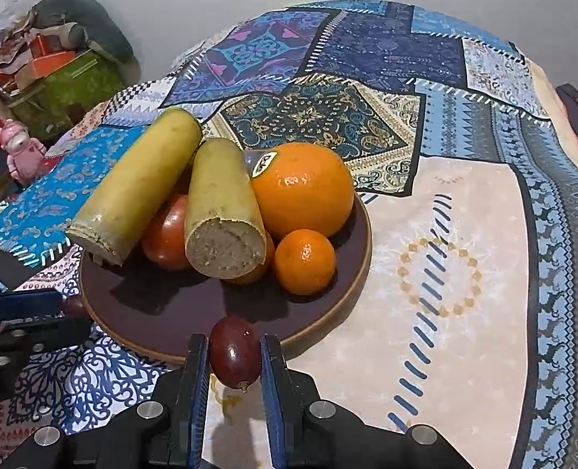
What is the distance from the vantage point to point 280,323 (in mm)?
166

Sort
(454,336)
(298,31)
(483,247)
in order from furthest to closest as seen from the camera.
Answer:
(298,31) > (483,247) > (454,336)

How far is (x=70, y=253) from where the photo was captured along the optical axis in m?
0.236

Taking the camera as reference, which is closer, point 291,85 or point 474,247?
point 474,247

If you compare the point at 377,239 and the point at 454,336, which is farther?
the point at 377,239

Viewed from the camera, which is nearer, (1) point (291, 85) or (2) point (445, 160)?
(2) point (445, 160)

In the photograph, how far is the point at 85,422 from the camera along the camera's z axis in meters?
0.127

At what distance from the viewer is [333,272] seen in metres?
0.177

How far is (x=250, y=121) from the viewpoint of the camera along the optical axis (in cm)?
33.4

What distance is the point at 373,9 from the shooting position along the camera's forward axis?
0.509m

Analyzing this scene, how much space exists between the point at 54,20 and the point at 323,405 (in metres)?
1.827

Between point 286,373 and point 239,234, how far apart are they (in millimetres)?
61

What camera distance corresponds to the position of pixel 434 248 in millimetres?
200

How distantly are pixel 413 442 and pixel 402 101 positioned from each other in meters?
0.365

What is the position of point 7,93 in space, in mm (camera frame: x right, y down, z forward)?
(-1297, -745, 1083)

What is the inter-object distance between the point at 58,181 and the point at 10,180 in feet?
2.453

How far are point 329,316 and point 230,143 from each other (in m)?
0.123

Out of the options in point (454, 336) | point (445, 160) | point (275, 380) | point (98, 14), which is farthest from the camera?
point (98, 14)

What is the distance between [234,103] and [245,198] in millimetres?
272

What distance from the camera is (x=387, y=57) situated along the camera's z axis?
1.316ft

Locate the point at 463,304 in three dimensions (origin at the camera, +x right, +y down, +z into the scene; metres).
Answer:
(0.102, 0.037, 0.171)

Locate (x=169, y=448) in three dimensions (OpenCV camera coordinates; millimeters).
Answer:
(-26, 49, 61)

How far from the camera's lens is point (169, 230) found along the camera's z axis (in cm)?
18.0
